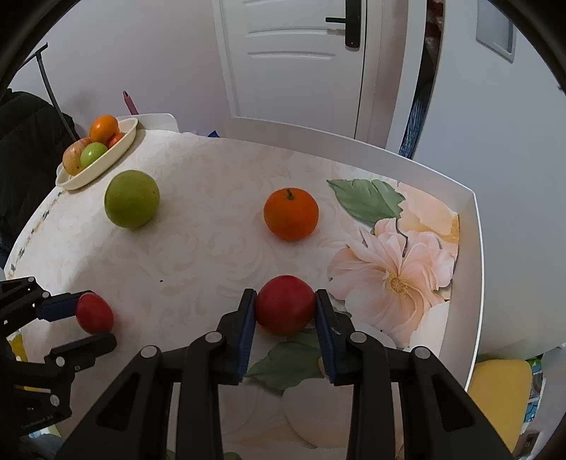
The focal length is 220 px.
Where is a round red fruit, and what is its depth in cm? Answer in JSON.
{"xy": [285, 305], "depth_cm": 10.2}
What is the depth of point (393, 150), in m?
0.221
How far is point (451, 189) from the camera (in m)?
0.141
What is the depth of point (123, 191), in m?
0.139
